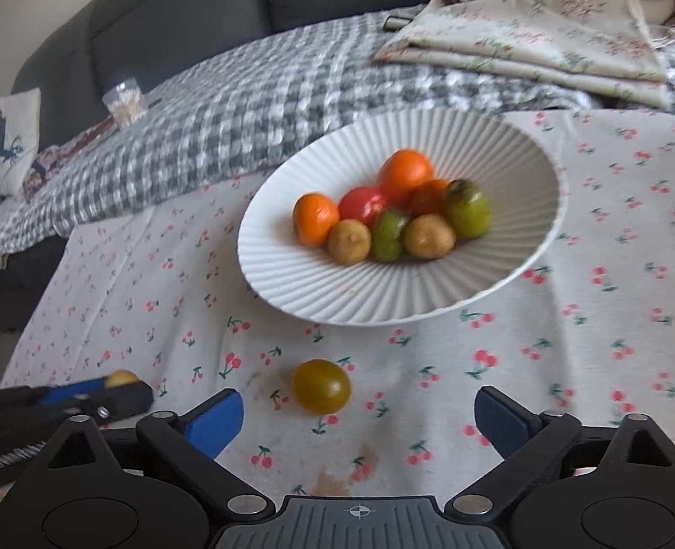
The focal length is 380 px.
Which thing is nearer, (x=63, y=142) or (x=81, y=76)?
(x=81, y=76)

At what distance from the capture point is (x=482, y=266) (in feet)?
0.62

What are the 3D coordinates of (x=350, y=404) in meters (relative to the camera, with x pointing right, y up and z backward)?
(0.007, -0.069, -0.196)

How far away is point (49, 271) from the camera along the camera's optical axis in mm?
601

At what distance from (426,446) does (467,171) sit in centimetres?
19.1

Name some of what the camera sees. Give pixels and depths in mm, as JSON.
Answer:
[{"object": "brownish stain", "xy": [332, 482], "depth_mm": 170}, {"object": "yellow-green tomato", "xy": [322, 387], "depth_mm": 188}]

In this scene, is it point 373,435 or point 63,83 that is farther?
point 63,83

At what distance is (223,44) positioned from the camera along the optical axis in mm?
774

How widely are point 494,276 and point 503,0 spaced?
0.45 m

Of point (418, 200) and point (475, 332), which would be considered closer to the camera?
point (475, 332)

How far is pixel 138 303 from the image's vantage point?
0.33 metres

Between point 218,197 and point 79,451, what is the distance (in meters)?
0.35

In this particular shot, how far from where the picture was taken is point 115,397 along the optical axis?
0.546 feet

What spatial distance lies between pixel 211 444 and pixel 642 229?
0.870ft

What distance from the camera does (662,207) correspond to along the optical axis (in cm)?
19.1

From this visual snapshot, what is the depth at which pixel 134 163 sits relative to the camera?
447 millimetres

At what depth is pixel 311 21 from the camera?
70.9 cm

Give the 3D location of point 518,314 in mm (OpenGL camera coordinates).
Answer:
(100, -21, -196)
